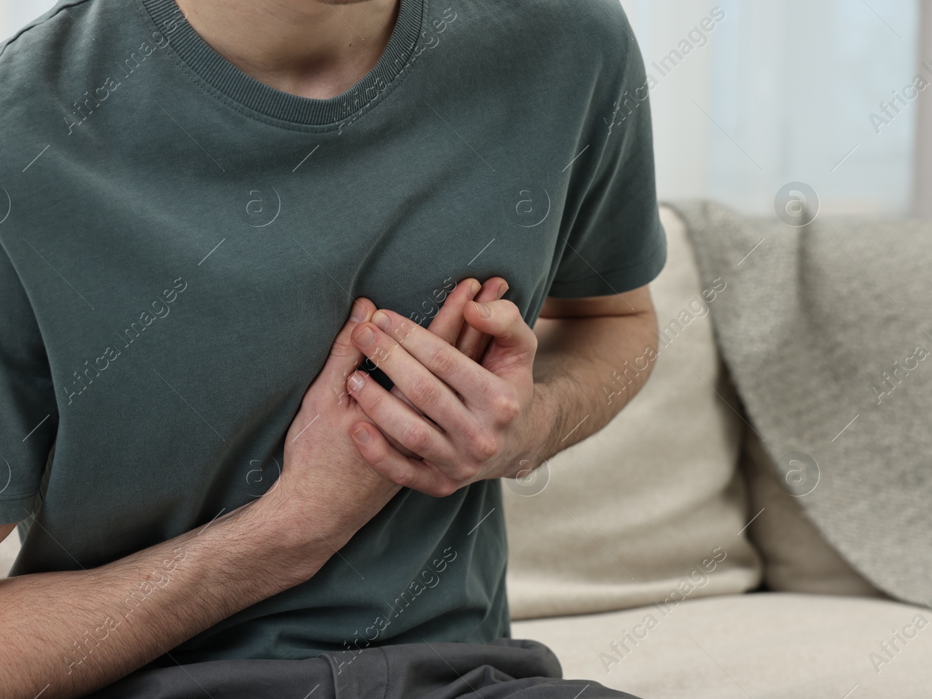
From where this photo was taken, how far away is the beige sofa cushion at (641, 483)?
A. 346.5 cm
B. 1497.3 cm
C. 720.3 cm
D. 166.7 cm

D

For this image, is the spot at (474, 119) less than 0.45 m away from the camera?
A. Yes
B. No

B

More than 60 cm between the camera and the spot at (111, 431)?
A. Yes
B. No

A

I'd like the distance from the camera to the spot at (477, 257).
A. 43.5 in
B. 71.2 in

A

